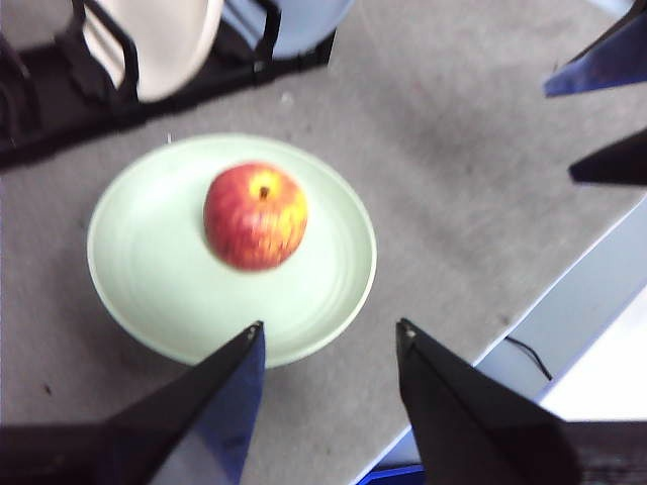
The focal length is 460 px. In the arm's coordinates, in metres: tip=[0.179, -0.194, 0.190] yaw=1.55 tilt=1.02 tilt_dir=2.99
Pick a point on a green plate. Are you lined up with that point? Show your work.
Green plate: at (183, 302)
Going straight down, the gripper lands at: (268, 467)
Offset right in the image ≈ -0.067 m
Offset up in the image ≈ 0.099 m
Image right, in the arm's axes = (cos(yaw), sin(yaw)) = (cos(1.55), sin(1.55)) = (0.021, 1.000)
Image up, in the arm's axes = (-sin(yaw), cos(yaw)) = (-1.000, 0.021)
Move = offset right * image right + offset up * image up = -0.067 * (0.021, 1.000) + 0.099 * (-1.000, 0.021) = (-0.100, -0.065) m
New position = tip + move = (0.179, -0.194) + (-0.100, -0.065) = (0.079, -0.259) m
Length of the move = sqrt((-0.100)^2 + (-0.065)^2) = 0.119 m
Lined up (within 0.02 m)? 0.119 >= 0.02, so no
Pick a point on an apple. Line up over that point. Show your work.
Apple: at (255, 214)
Going straight down, the gripper lands at: (268, 467)
Offset right in the image ≈ -0.027 m
Offset up in the image ≈ 0.139 m
Image right, in the arm's axes = (cos(yaw), sin(yaw)) = (cos(1.55), sin(1.55)) = (0.021, 1.000)
Image up, in the arm's axes = (-sin(yaw), cos(yaw)) = (-1.000, 0.021)
Move = offset right * image right + offset up * image up = -0.027 * (0.021, 1.000) + 0.139 * (-1.000, 0.021) = (-0.140, -0.024) m
New position = tip + move = (0.179, -0.194) + (-0.140, -0.024) = (0.039, -0.218) m
Length of the move = sqrt((-0.140)^2 + (-0.024)^2) = 0.142 m
Lined up already (within 0.02 m)? 0.142 >= 0.02, so no
